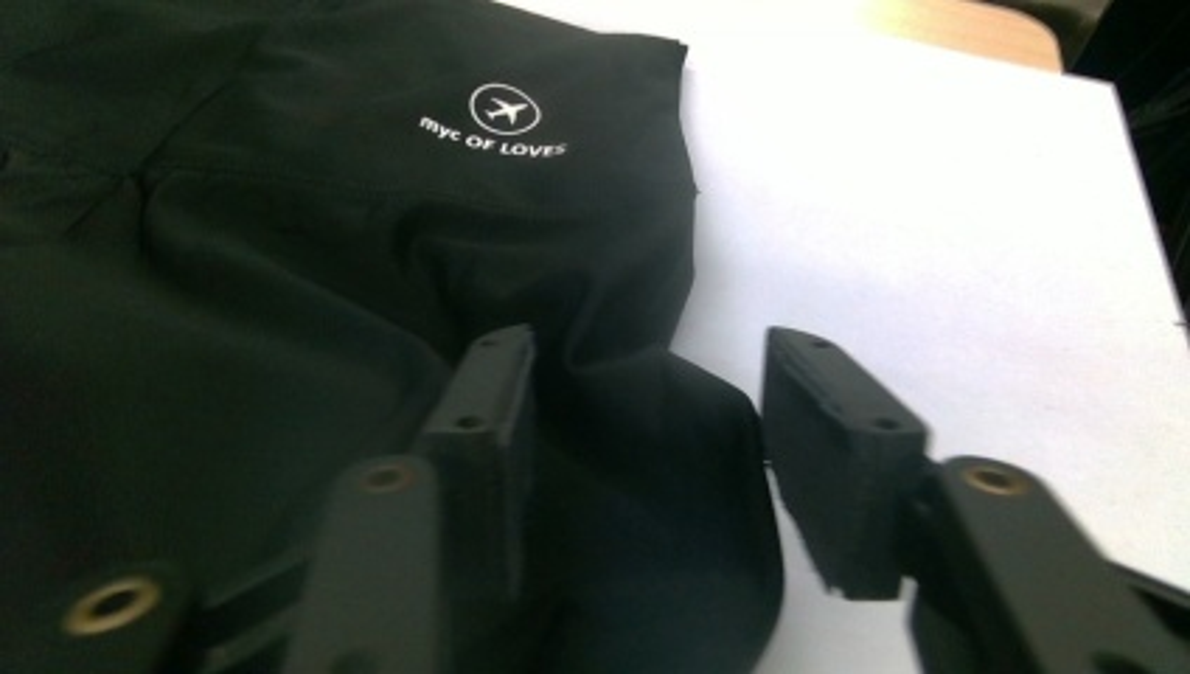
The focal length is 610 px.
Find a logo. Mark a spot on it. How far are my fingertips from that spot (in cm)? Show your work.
Where the fingertips would meet: at (642, 372), depth ≈ 11.2 cm
Logo: at (506, 110), depth ≈ 19.1 cm
Ahead = object depth - fingertip depth = 19.1 - 11.2 = 7.9 cm
Right of the fingertips ≈ -3.6 cm
Down from the fingertips ≈ -7.7 cm
Straight-line distance = √(ahead² + right² + down²) = √(7.9² + (-3.6)² + (-7.7)²) = 11.6 cm
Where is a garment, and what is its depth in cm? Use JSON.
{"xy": [324, 186], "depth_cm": 17.1}
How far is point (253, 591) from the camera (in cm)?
6.0
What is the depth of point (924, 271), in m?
0.183
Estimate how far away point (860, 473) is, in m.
0.070
